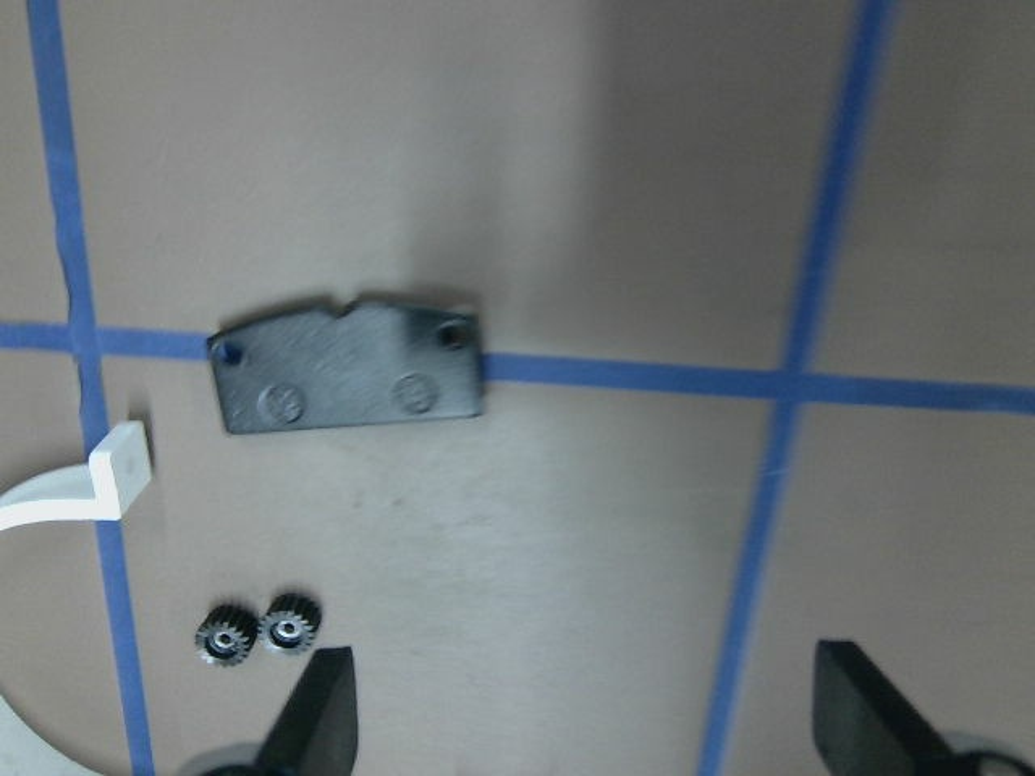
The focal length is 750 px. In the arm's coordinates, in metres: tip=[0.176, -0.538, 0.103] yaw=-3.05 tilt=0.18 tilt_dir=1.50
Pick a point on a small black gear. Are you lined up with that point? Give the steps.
Small black gear: at (288, 626)
Where the gripper would land: (566, 460)
Gap right in the picture ≈ -0.109 m
Gap up in the picture ≈ -0.069 m
Picture right, in the arm's axes = (cos(yaw), sin(yaw)) = (cos(-3.05), sin(-3.05)) = (-0.996, -0.091)
Picture up, in the arm's axes = (-sin(yaw), cos(yaw)) = (0.091, -0.996)
Move = gap right × picture right + gap up × picture up = -0.109 × (-0.996, -0.091) + (-0.069) × (0.091, -0.996) = (0.102, 0.079) m
Target = tip + move = (0.176, -0.538) + (0.102, 0.079) = (0.278, -0.459) m
Distance to move = √(0.102² + 0.079²) = 0.129 m
Lined up (within 0.02 m)? 0.129 ≥ 0.02, so no
